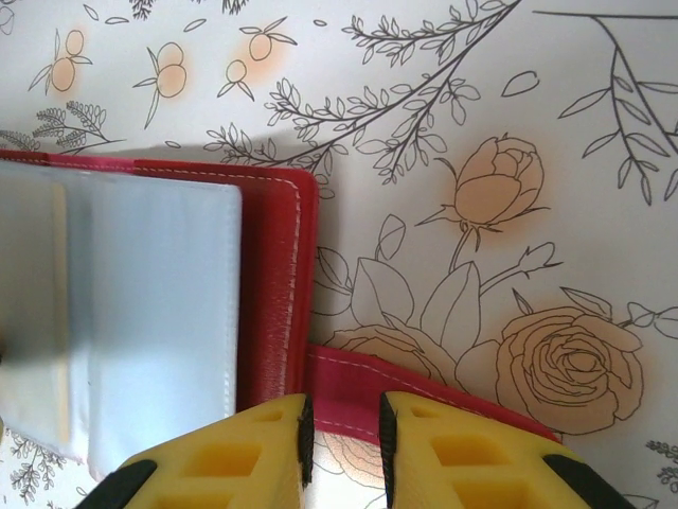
distance from camera to the point at x=395, y=137	9.2 cm.
the point at x=303, y=226 z-depth	9.5 cm.
the point at x=198, y=304 range from camera	10.2 cm.
depth to the point at x=611, y=116	7.5 cm.
the point at x=403, y=125 camera distance	9.1 cm.
distance from camera to the point at x=302, y=42	9.9 cm.
